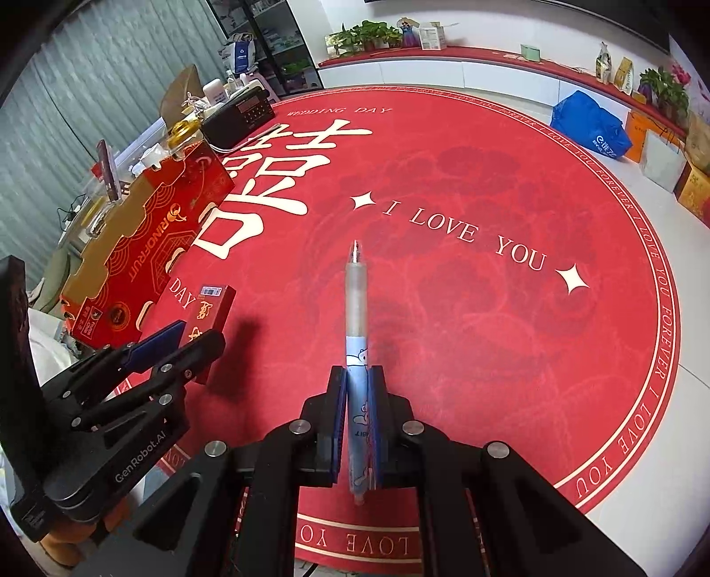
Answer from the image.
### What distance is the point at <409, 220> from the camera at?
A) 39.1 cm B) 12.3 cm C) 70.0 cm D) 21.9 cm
D

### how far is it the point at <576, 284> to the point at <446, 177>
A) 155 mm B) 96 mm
A

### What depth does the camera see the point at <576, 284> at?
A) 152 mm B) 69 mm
A

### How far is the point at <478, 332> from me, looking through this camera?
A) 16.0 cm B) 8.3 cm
A

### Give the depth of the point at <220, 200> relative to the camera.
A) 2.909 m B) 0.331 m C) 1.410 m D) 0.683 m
B

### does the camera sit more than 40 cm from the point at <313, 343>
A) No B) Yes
A

